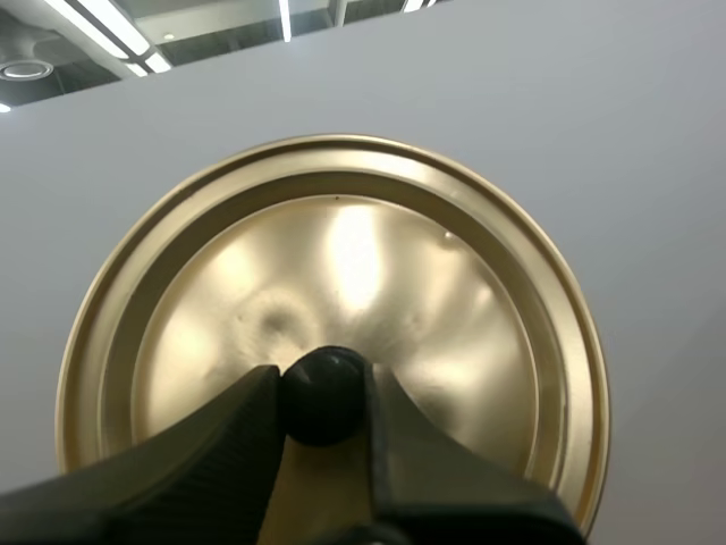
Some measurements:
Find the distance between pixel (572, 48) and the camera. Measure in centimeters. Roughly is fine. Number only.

42

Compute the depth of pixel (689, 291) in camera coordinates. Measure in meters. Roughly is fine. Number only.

0.47

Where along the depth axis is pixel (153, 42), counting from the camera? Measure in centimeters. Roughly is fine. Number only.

230

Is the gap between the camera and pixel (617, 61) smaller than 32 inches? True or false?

true

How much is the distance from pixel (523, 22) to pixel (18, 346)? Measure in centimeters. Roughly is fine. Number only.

57

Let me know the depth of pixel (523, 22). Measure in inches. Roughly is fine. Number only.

16

